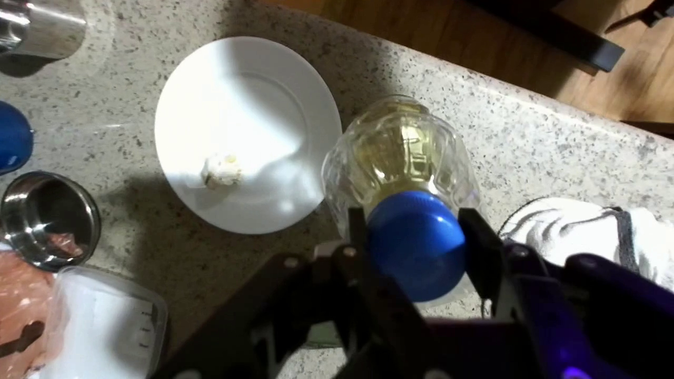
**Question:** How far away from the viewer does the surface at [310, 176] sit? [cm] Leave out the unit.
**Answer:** 44.4

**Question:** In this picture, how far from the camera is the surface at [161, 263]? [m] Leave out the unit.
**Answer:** 0.505

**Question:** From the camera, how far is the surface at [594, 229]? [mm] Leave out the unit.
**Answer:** 377

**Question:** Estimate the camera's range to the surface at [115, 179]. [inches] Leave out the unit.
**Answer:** 19.4

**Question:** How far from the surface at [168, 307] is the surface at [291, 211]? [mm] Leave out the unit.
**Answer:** 223

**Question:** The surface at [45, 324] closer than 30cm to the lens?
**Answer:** No.

